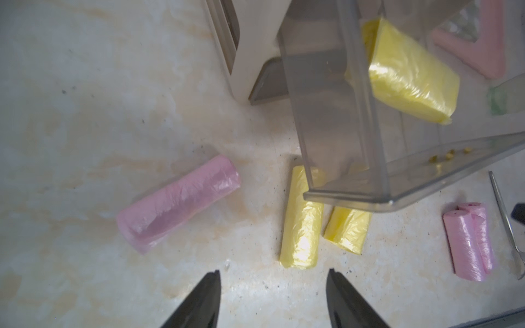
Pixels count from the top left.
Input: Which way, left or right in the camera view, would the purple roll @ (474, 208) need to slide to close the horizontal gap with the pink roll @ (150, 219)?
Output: left
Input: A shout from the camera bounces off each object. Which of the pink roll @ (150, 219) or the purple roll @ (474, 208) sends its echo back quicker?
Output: the pink roll
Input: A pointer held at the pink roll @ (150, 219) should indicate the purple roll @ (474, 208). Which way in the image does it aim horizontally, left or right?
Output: right
